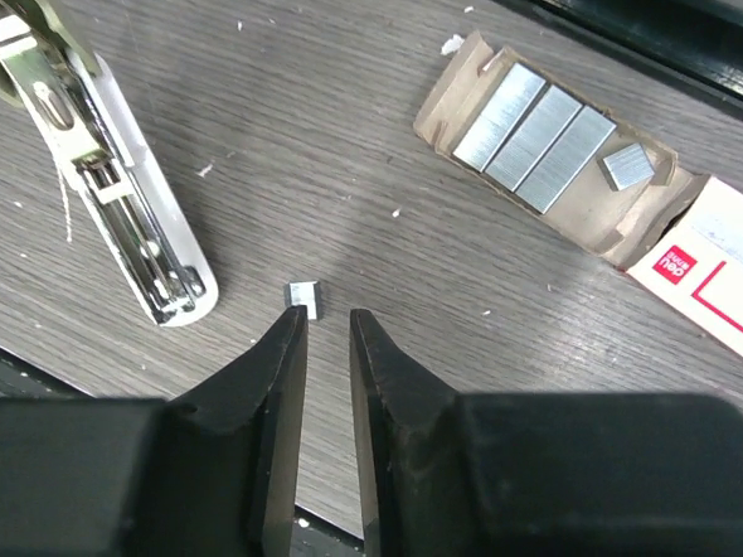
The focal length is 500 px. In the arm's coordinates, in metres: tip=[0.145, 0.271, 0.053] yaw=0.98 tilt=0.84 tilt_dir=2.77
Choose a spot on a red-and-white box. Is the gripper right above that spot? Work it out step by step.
Red-and-white box: at (691, 267)
Where the gripper would land: (355, 299)
Offset right in the picture ~ 0.110 m
Offset up in the picture ~ 0.016 m
Picture right, in the arm's axes = (cos(yaw), sin(yaw)) = (cos(0.98), sin(0.98)) = (0.557, 0.830)
Picture up, in the arm's axes = (-sin(yaw), cos(yaw)) = (-0.830, 0.557)
Move = offset right * picture right + offset up * picture up = 0.110 * (0.557, 0.830) + 0.016 * (-0.830, 0.557) = (0.048, 0.100) m
Goal = tip + move = (0.145, 0.271) + (0.048, 0.100) = (0.193, 0.371) m
Length of the move = sqrt(0.048**2 + 0.100**2) = 0.111 m
Lined up (within 0.02 m)? 0.111 >= 0.02, so no
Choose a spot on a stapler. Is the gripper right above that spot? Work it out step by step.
Stapler: at (4, 28)
Where the gripper would land: (355, 299)
Offset right in the picture ~ -0.080 m
Offset up in the picture ~ 0.080 m
Picture right, in the arm's axes = (cos(yaw), sin(yaw)) = (cos(0.98), sin(0.98)) = (0.557, 0.830)
Picture up, in the arm's axes = (-sin(yaw), cos(yaw)) = (-0.830, 0.557)
Move = offset right * picture right + offset up * picture up = -0.080 * (0.557, 0.830) + 0.080 * (-0.830, 0.557) = (-0.111, -0.022) m
Goal = tip + move = (0.145, 0.271) + (-0.111, -0.022) = (0.034, 0.249) m
Length of the move = sqrt((-0.111)**2 + (-0.022)**2) = 0.113 m
Lined up (within 0.02 m)? 0.113 >= 0.02, so no
